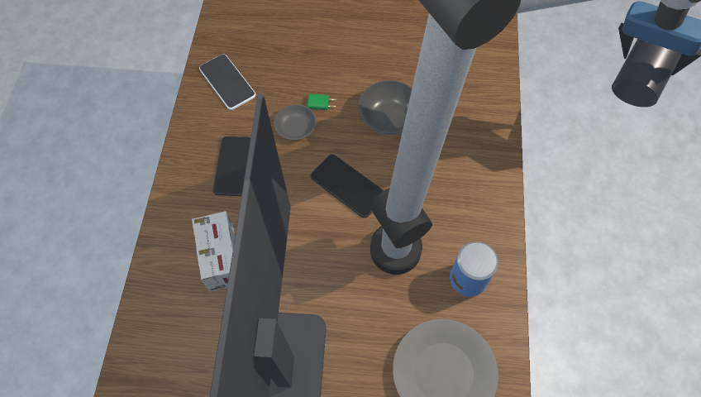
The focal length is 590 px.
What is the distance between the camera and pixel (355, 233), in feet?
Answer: 4.0 feet
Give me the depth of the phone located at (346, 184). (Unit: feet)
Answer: 4.1 feet
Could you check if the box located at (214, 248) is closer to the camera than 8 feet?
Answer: Yes
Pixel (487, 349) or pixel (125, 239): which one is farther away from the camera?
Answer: Pixel (125, 239)
